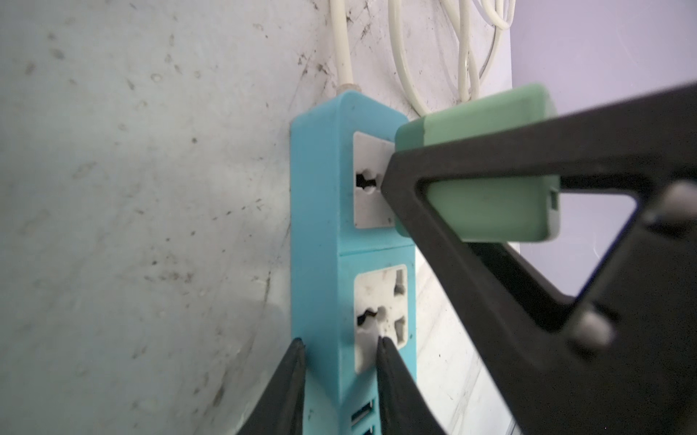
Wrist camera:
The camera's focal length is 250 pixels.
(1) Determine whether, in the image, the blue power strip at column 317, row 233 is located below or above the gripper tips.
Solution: above
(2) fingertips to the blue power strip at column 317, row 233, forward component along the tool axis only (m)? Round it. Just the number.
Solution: 0.02
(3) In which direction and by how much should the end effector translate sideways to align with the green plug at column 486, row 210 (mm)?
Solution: 40 to the right
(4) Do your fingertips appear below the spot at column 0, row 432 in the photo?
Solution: no
